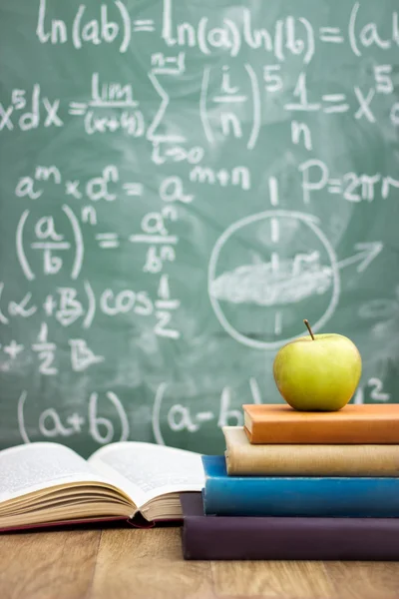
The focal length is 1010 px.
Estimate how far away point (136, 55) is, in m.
1.232
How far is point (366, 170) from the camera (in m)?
1.240
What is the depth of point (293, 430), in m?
0.846
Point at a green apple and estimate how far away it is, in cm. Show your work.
Location: (317, 371)
Opposite edges: (275, 381), (360, 361)
Apparent span = √((360 - 275)² + (381 - 361)²) = 87 px
True span ≈ 7.6 cm
Distance from the camera = focal length × true span / apparent span = 1010 × 7.6 / 87 = 88.2 cm
